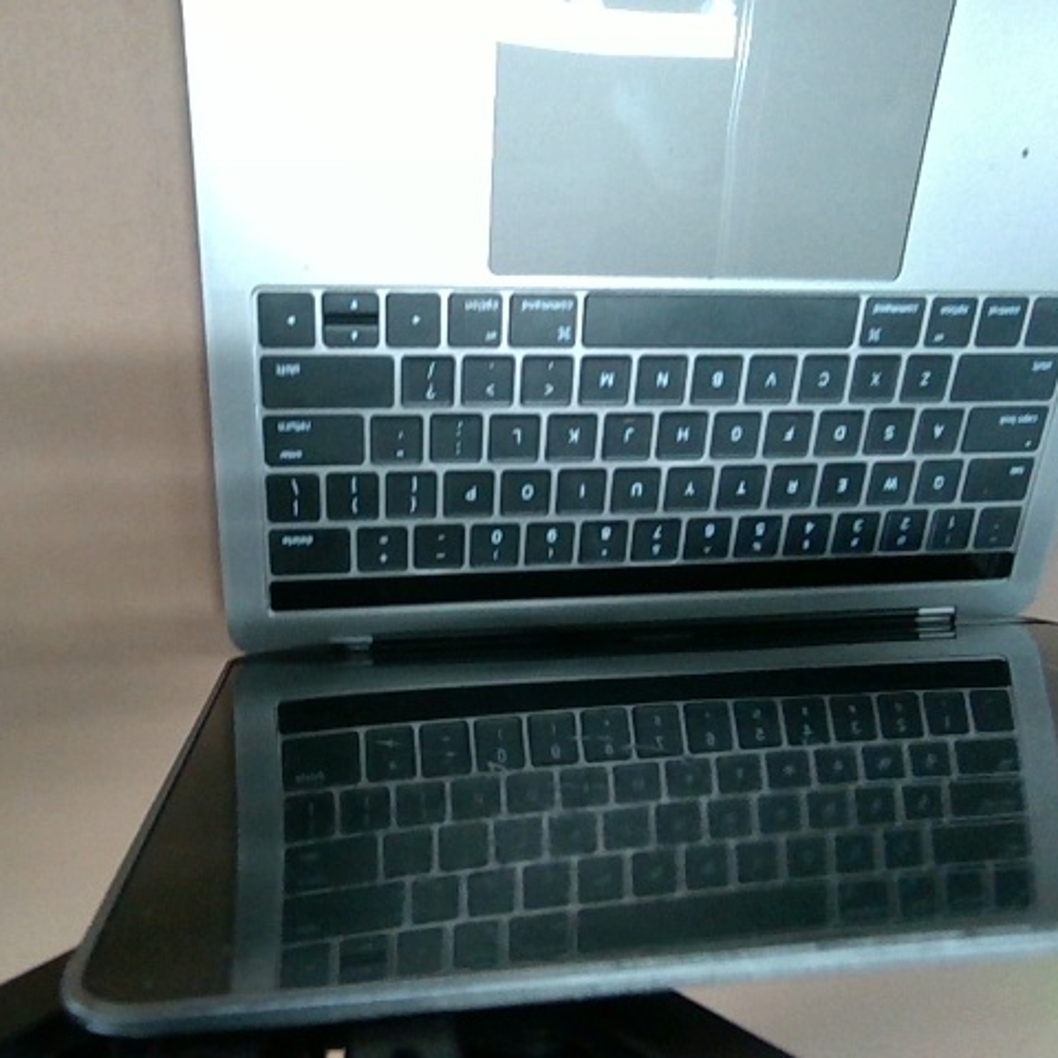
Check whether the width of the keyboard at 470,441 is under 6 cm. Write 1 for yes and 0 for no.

0

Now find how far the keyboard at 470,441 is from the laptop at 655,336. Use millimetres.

~66 mm

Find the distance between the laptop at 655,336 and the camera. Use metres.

About 0.267 m from the camera.

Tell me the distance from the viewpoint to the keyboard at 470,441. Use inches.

It's roughly 10.7 in from the lens.

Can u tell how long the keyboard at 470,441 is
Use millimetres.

That's around 270 mm.

